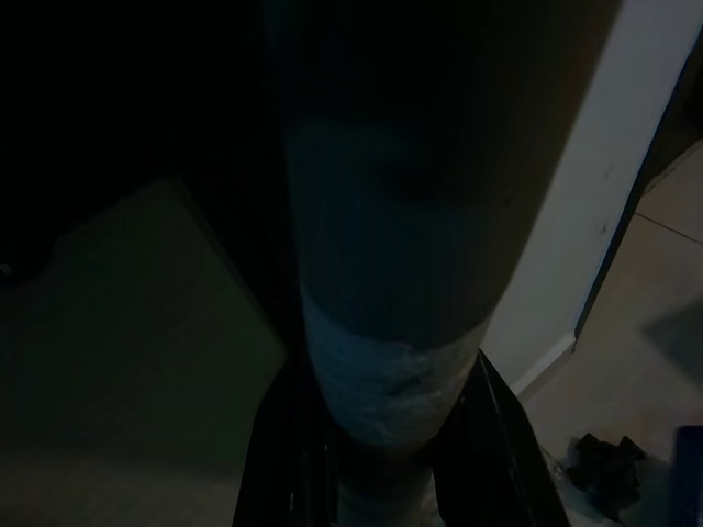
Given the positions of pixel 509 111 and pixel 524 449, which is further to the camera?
pixel 524 449

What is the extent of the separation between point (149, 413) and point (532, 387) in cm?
71.3

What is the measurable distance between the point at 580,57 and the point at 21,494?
1.119m

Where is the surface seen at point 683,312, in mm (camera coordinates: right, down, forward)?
(605, 92, 819)

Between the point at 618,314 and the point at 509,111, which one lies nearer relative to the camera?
the point at 509,111

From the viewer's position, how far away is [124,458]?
830 mm

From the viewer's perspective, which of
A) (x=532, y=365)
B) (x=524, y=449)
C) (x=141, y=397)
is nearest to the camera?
(x=524, y=449)

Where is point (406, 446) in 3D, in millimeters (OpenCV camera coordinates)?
(8, 29, 70)

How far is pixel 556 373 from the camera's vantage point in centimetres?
77.9

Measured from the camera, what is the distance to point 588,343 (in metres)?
0.815

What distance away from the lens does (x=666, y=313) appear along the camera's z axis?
0.823 meters

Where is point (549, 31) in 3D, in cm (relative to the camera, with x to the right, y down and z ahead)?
(1.8, -2.2, 4.2)

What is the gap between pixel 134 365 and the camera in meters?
0.942

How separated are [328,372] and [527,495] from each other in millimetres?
32

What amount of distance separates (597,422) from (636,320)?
0.226 m

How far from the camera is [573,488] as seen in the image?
65.2cm

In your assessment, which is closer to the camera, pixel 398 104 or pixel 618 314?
pixel 398 104

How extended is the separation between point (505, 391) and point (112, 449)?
973 mm

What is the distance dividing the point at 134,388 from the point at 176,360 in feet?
0.318

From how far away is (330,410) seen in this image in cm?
6.9

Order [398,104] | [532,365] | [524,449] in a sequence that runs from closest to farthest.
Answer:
1. [398,104]
2. [524,449]
3. [532,365]

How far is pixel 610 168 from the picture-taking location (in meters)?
0.428

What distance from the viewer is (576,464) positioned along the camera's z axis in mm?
681
